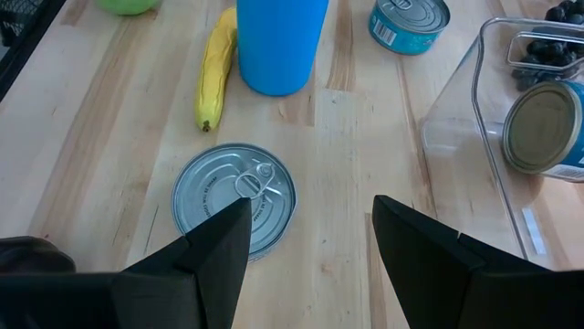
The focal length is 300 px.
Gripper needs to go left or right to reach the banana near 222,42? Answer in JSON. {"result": "left"}
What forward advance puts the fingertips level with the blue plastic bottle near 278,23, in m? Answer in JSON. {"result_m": 0.143}
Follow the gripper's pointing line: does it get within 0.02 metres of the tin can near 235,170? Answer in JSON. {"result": false}
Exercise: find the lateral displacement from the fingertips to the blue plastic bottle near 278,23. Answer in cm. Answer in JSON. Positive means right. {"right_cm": -2.0}
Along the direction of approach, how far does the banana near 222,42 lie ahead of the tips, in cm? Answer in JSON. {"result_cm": 19.5}
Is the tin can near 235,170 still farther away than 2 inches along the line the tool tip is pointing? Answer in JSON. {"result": true}
